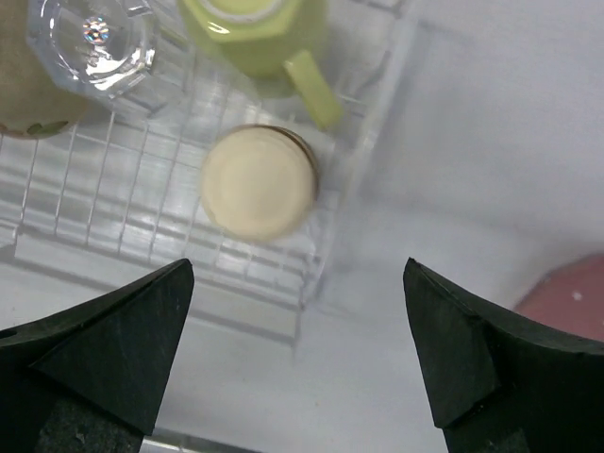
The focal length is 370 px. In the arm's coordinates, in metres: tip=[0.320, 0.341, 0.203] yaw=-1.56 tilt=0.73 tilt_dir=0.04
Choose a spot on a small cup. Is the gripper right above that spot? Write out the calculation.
Small cup: at (259, 186)
Where the gripper would land: (310, 214)
Gap right in the image ≈ -0.025 m
Gap up in the image ≈ 0.031 m
Image right, in the arm's axes = (cos(yaw), sin(yaw)) = (cos(-1.56), sin(-1.56)) = (0.011, -1.000)
Image up, in the arm's axes = (-sin(yaw), cos(yaw)) = (1.000, 0.011)
Move = gap right × image right + gap up × image up = -0.025 × (0.011, -1.000) + 0.031 × (1.000, 0.011) = (0.031, 0.025) m
Target = tip + move = (0.320, 0.341) + (0.031, 0.025) = (0.351, 0.366) m
Length of the move = √(0.031² + 0.025²) = 0.040 m
Lined up (within 0.02 m)? 0.040 ≥ 0.02, so no
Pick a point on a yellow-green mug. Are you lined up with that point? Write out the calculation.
Yellow-green mug: at (271, 40)
Where the gripper would land: (310, 214)
Gap right in the image ≈ -0.014 m
Gap up in the image ≈ 0.099 m
Image right, in the arm's axes = (cos(yaw), sin(yaw)) = (cos(-1.56), sin(-1.56)) = (0.011, -1.000)
Image up, in the arm's axes = (-sin(yaw), cos(yaw)) = (1.000, 0.011)
Move = gap right × image right + gap up × image up = -0.014 × (0.011, -1.000) + 0.099 × (1.000, 0.011) = (0.099, 0.015) m
Target = tip + move = (0.320, 0.341) + (0.099, 0.015) = (0.419, 0.356) m
Length of the move = √(0.099² + 0.015²) = 0.100 m
Lined up (within 0.02 m)? 0.100 ≥ 0.02, so no
